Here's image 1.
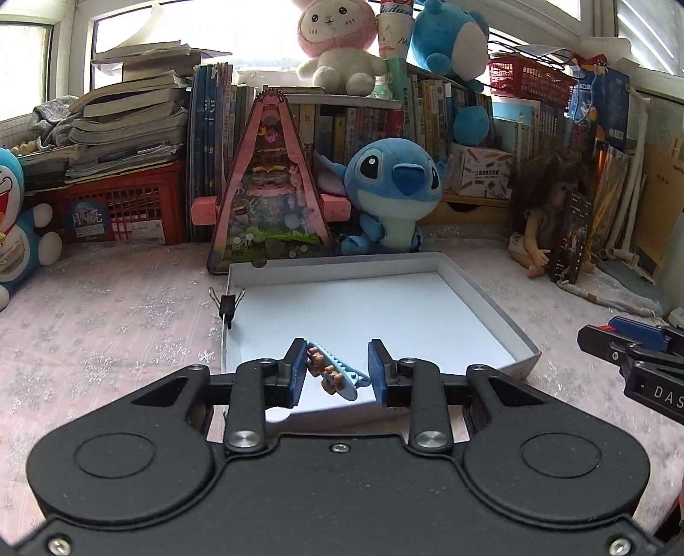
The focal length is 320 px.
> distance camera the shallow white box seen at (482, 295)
The camera is 14.8 inches from the shallow white box seen at (482, 295).
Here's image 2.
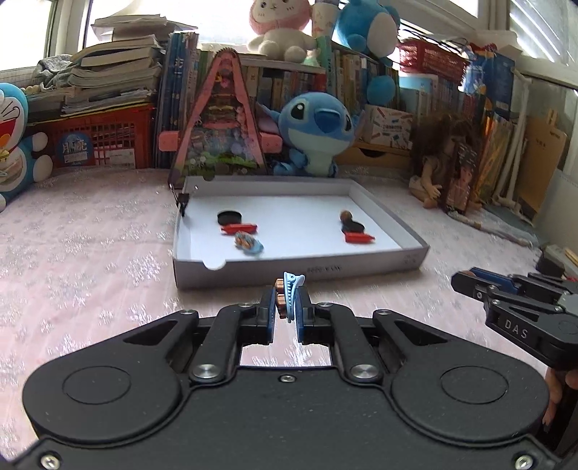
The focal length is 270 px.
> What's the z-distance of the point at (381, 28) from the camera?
Around 20.2 inches.
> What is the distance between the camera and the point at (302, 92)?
It's 22.0 inches away.
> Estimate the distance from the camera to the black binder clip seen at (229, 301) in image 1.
Close to 12.4 inches.
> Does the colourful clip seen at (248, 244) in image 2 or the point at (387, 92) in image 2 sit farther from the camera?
The point at (387, 92) in image 2 is the farther one.
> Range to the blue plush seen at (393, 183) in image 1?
Depth: 16.5 inches.
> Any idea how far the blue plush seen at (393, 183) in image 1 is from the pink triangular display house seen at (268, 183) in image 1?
My estimate is 6.6 inches.
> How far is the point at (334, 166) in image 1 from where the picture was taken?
Depth: 18.5 inches.
